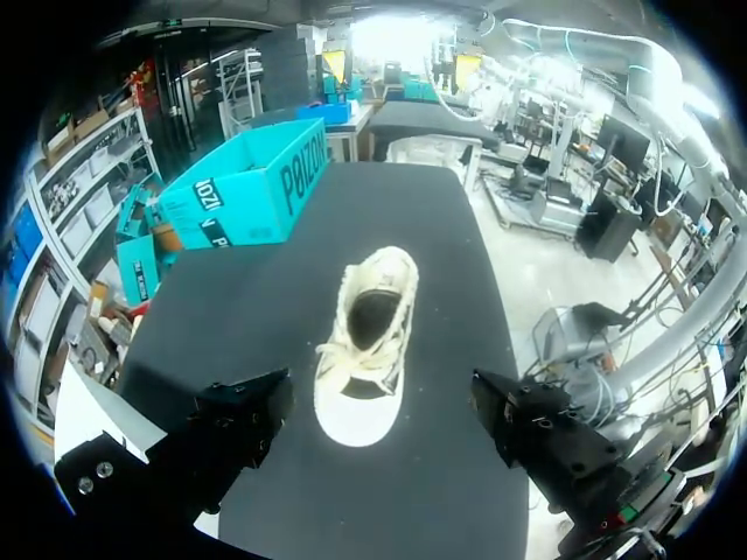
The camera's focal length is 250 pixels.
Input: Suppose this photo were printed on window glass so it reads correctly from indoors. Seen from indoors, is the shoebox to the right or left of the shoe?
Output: left
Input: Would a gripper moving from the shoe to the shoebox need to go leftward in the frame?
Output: yes
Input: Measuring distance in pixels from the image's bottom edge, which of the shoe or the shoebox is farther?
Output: the shoebox
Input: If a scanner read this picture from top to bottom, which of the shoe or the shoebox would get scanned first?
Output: the shoebox
